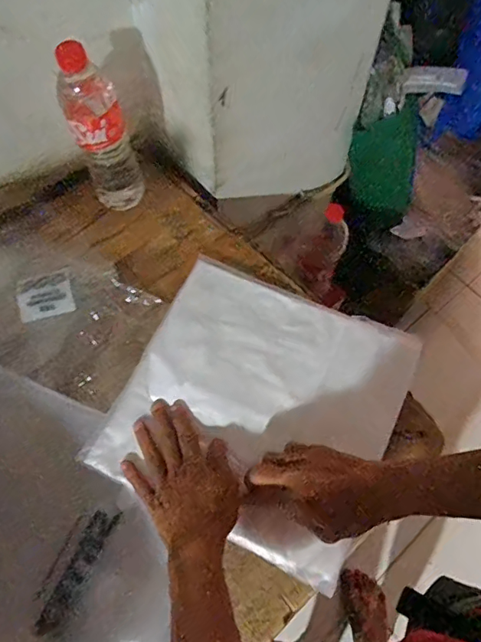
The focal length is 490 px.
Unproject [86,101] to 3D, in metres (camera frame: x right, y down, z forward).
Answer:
(-0.171, -0.243, 0.538)

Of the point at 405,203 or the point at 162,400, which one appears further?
the point at 405,203

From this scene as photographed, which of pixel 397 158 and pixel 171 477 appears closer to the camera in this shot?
pixel 171 477

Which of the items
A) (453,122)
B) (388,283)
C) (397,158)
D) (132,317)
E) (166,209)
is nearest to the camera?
(132,317)

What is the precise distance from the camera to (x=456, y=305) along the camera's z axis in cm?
161.1

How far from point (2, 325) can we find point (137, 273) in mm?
179

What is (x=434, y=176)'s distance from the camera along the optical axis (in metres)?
1.174

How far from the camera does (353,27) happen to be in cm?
72.7

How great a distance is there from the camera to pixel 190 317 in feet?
1.937

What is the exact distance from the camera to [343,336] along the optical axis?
0.579m

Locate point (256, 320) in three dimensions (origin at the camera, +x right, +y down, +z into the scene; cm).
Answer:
(2.0, 0.0, 59.0)

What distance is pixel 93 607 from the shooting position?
0.467 meters

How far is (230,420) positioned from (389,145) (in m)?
0.883

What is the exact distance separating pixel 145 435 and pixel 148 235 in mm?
284

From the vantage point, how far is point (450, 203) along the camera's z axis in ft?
4.087

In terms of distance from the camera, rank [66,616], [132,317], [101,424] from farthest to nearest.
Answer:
1. [132,317]
2. [101,424]
3. [66,616]

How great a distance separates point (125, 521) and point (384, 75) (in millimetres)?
747

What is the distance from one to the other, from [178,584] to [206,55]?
0.523 metres

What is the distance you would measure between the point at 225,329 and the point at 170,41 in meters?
0.340

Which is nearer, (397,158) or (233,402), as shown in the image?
(233,402)

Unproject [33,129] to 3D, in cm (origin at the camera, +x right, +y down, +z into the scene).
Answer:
(-28.2, -26.0, 66.3)

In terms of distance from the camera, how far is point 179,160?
729 millimetres

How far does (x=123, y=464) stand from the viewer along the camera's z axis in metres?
0.518
